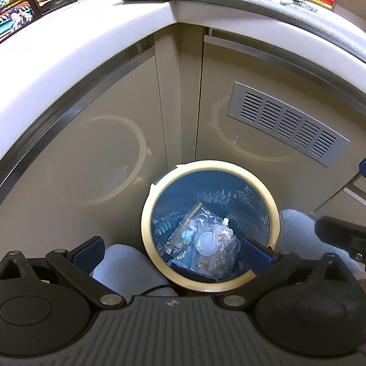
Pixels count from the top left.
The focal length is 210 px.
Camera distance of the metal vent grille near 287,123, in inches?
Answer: 13.0
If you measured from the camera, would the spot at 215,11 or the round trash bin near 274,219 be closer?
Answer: spot at 215,11
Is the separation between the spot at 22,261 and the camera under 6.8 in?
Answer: Yep.
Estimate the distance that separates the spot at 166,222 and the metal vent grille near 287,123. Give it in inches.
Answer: 15.3
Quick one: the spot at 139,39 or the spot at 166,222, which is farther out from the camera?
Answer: spot at 166,222
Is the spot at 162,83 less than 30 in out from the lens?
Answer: Yep.
